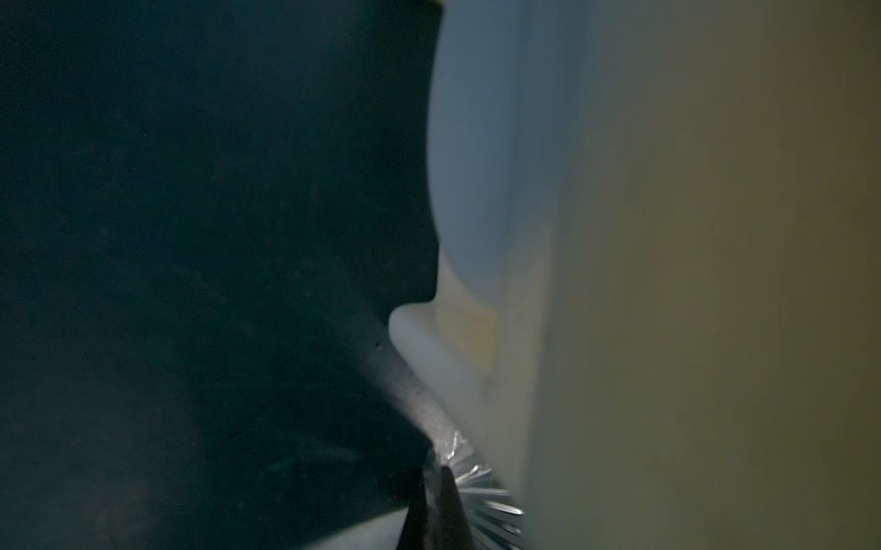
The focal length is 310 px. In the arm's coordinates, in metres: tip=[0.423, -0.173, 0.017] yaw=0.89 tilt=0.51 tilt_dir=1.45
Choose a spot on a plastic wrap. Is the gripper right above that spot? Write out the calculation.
Plastic wrap: at (476, 481)
Spot straight below the gripper: (436, 460)
Gap right in the image ≈ 0.011 m
Gap up in the image ≈ -0.008 m
Image right, in the arm's axes = (cos(yaw), sin(yaw)) = (cos(0.89), sin(0.89)) = (0.629, 0.777)
Image up, in the arm's axes = (-sin(yaw), cos(yaw)) = (-0.777, 0.629)
Move = gap right × image right + gap up × image up = 0.011 × (0.629, 0.777) + (-0.008) × (-0.777, 0.629) = (0.013, 0.004) m
Target = tip + move = (0.423, -0.173) + (0.013, 0.004) = (0.436, -0.169) m
Length of the move = √(0.013² + 0.004²) = 0.014 m
Lined up (within 0.02 m)? 0.014 < 0.02, so yes
